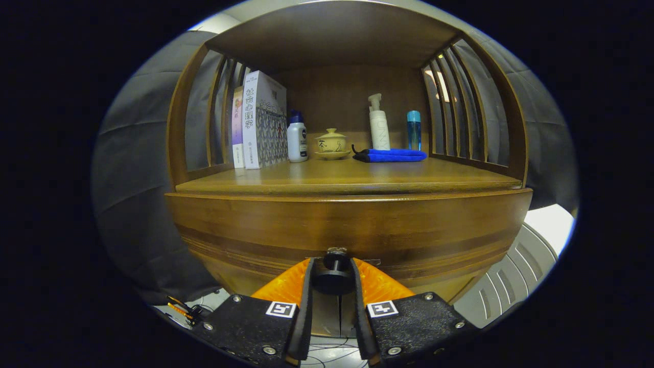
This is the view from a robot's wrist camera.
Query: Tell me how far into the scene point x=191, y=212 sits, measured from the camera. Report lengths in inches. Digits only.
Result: 6.8
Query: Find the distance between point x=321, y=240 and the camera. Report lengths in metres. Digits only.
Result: 0.154
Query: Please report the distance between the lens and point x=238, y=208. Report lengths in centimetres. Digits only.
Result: 15.6
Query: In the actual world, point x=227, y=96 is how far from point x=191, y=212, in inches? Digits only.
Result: 12.0
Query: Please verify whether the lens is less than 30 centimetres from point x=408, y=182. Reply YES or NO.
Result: YES
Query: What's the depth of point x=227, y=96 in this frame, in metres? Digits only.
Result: 0.267
